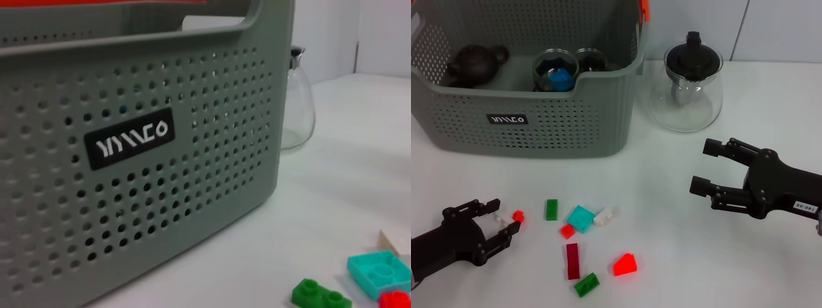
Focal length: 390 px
(1) For this image, determine the depth of the bin wall at (141, 159). (Unit: inches) Round it.
Solution: 9
(2) What's the z-distance of the surface at (364, 253) from the camera? (Unit: inches) Round it.
Solution: 11
(3) i need the depth for the surface at (336, 90)
(Unit: inches) Round it.
Solution: 31
(4) How far apart are the surface at (123, 194) and the bin wall at (141, 159) in real space, point to point? (Unit: inches) Round it.
Solution: 1
(5) Estimate how far from the lens the surface at (205, 104) is. (Unit: inches) Round it.
Solution: 10
(6) Is the surface at (123, 194) set back farther from the camera than the surface at (18, 112)? True or false?
Solution: true
